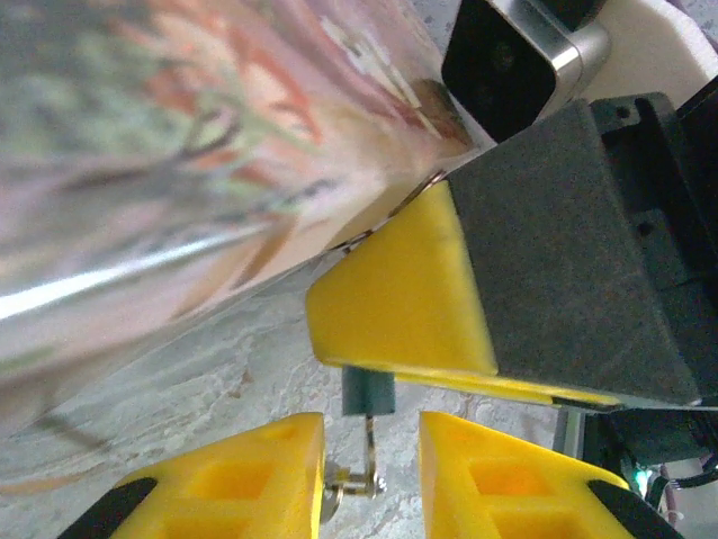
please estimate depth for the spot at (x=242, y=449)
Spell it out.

seventy-three millimetres

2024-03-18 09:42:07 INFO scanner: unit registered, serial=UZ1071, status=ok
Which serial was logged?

The logged serial was UZ1071.

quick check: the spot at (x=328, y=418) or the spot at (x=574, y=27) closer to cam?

the spot at (x=574, y=27)

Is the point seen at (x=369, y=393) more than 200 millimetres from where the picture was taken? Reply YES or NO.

NO

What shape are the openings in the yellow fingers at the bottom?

They are roughly rectangular.

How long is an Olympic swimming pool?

50 metres

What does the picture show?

A close-up from a gripper with yellow fingers shows a yellow and dark grey device beside a shiny, flower-patterned surface, with a grey marble-like surface behind.

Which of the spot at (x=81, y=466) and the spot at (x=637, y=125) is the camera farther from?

the spot at (x=81, y=466)

